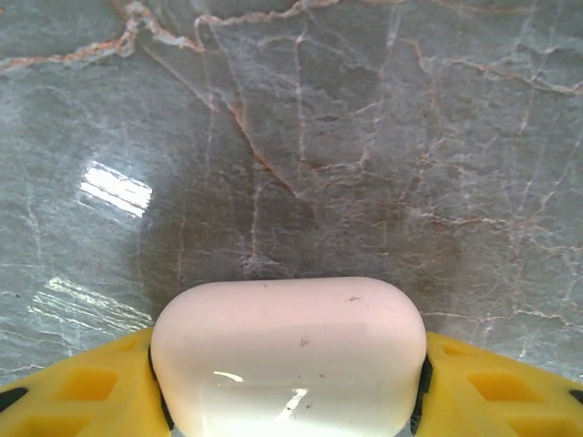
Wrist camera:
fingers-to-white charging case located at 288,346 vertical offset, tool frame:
1.9 cm up.
